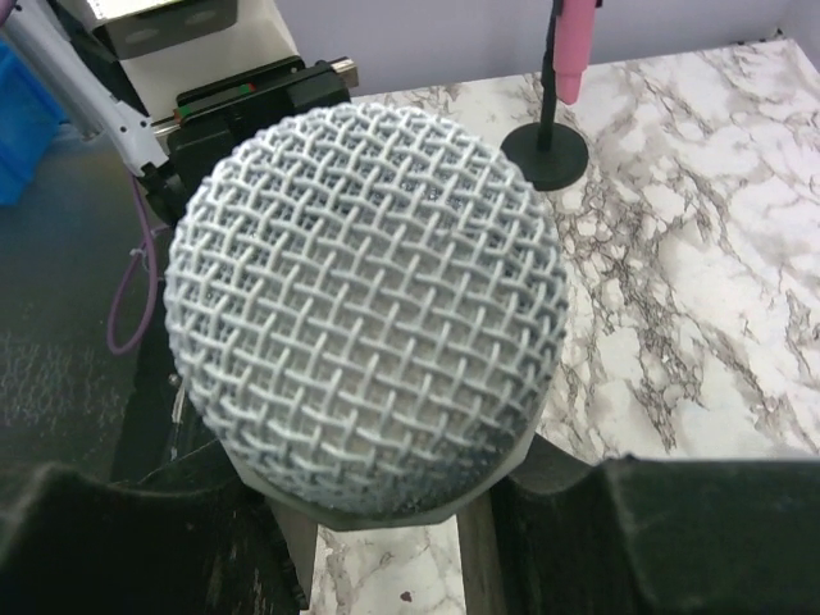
More than 10 cm wide: is that true of the white microphone located at (365, 276)? Write 1 for yes and 0 for no.
0
Say how far the white microphone located at (365, 276) is from the pink microphone located at (573, 24).
46.4 cm
The pink microphone located at (573, 24) and the white microphone located at (365, 276): which of them is farther from the lens?
the pink microphone
